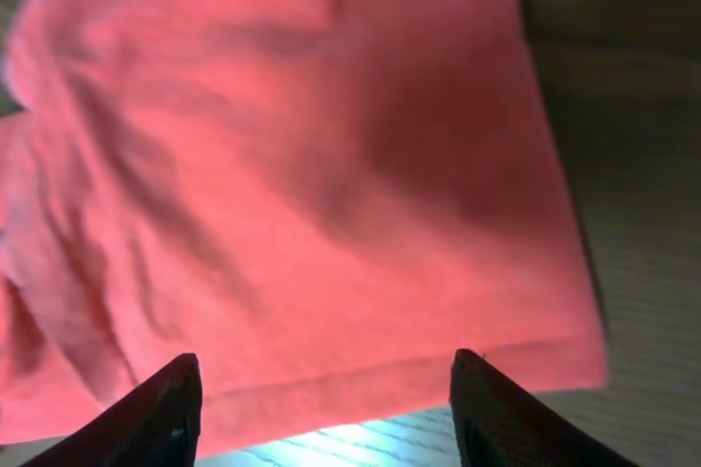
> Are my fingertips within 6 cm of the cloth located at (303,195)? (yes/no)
no
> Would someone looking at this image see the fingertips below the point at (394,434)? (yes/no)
no
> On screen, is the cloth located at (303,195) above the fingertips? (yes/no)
yes
